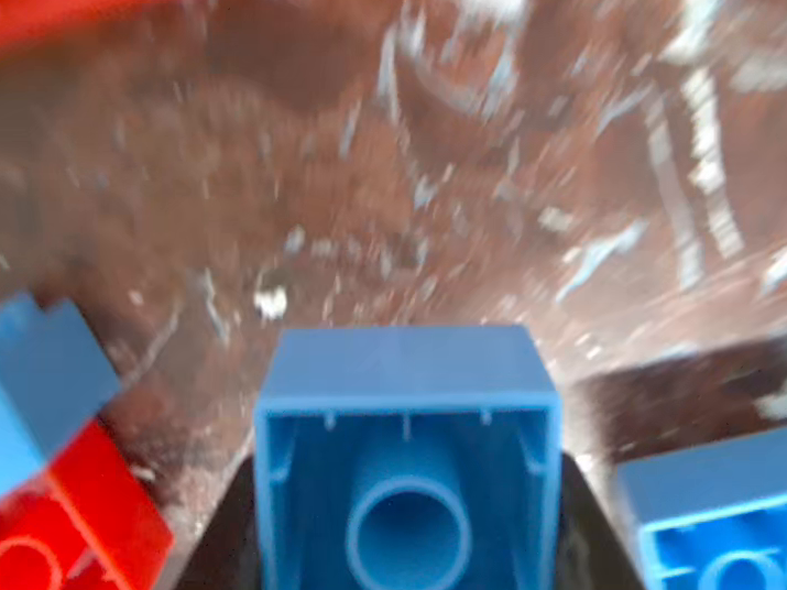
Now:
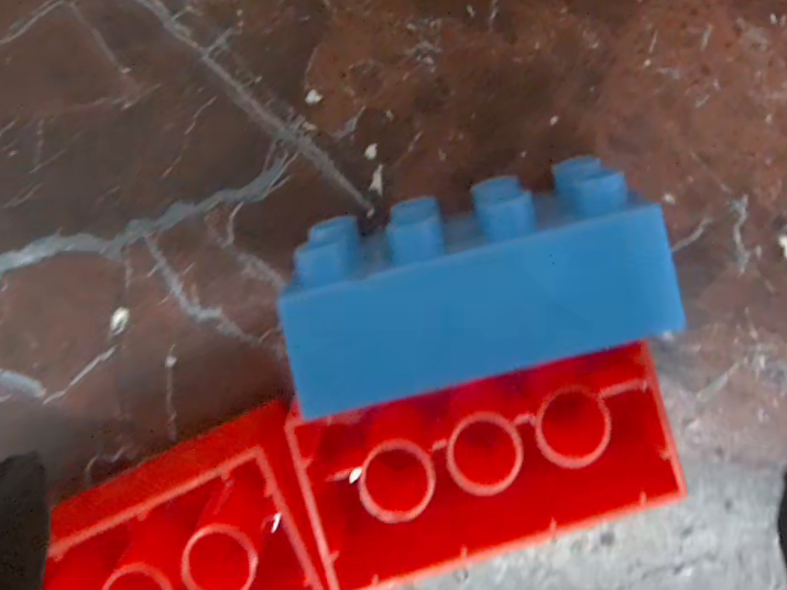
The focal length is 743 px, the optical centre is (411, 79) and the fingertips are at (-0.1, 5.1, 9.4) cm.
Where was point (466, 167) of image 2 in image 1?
out of view
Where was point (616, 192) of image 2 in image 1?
out of view
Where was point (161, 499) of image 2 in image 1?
out of view
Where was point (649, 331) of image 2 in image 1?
[32, 472]
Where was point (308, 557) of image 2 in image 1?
out of view
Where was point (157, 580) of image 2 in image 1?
out of view
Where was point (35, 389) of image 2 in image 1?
out of view
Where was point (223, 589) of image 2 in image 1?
out of view
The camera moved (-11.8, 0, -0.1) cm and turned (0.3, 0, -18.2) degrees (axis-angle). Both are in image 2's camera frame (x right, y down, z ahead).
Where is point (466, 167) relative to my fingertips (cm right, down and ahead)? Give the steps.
Match in image 1: out of view, so can't triangulate
Depth ≈ 15.0 cm
Right of the camera = (x − centre x) × depth ÷ focal length = (466 − 411) × 15.0 ÷ 743 = 1.1 cm
Down from the camera = (y − centre y) × depth ÷ focal length = (167 − 79) × 15.0 ÷ 743 = 1.8 cm
Offset = (right, down, depth) − fingertips = (1.1, 1.8, 15.0) − (-0.1, 5.1, 9.4) = (1.2, -3.3, 5.6) cm
If I closed now, would that point be between the fingertips? no
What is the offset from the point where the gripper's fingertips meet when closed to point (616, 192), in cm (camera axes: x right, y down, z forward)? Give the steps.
Match in image 1: out of view, so can't triangulate
Depth ≈ 12.3 cm
Right of the camera ≈ 3.4 cm
Down from the camera ≈ 1.7 cm
Offset = (right, down, depth) − fingertips = (3.4, 1.7, 12.3) − (-0.1, 5.1, 9.4) = (3.5, -3.4, 2.9) cm
If I closed now, would that point be between the fingertips? no
